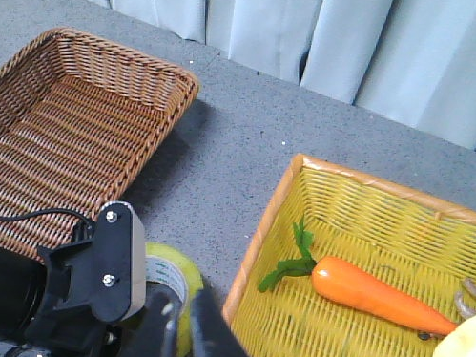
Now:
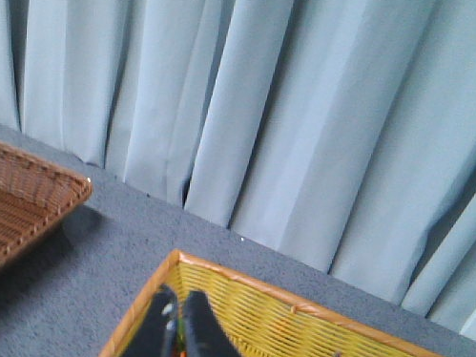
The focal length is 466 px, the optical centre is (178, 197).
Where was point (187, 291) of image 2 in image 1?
[313, 196]
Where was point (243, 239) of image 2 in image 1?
[373, 116]
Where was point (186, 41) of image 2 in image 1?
out of view
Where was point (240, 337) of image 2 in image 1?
[374, 241]
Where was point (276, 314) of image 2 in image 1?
[417, 220]
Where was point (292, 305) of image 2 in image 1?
[437, 211]
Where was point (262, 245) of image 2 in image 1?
[396, 122]
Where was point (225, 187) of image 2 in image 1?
[352, 60]
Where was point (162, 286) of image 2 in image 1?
[287, 199]
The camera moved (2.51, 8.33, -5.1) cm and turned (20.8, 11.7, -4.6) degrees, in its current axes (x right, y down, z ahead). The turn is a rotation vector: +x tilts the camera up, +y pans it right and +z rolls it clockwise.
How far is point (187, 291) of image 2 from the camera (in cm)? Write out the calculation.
In image 1: (313, 196)
Lens distortion: small
Corrected for the turn = (313, 196) rotated by (-20.8, -11.7, 4.6) degrees = (212, 378)
Parallax in y = 378 - 291 = 87 px
Pixels from centre = 378 - 197 = 181 px
Depth = (focal length * move down - pixels from centre * move ahead) / parallax = (466 * 8.33 - 181 * (-5.1)) / 87 = (3881.78 - (-923.1)) / 87 = 4804.88 / 87 = 55.2 cm
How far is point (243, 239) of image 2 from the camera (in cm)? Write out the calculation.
In image 1: (373, 116)
Lens distortion: small
Corrected for the turn = (373, 116) rotated by (-20.8, -11.7, 4.6) degrees = (268, 299)
Parallax in y = 299 - 239 = 60 px
Pixels from centre = 299 - 197 = 102 px
Depth = (focal length * move down - pixels from centre * move ahead) / parallax = (466 * 8.33 - 102 * (-5.1)) / 60 = (3881.78 - (-520.2)) / 60 = 4401.98 / 60 = 73.4 cm
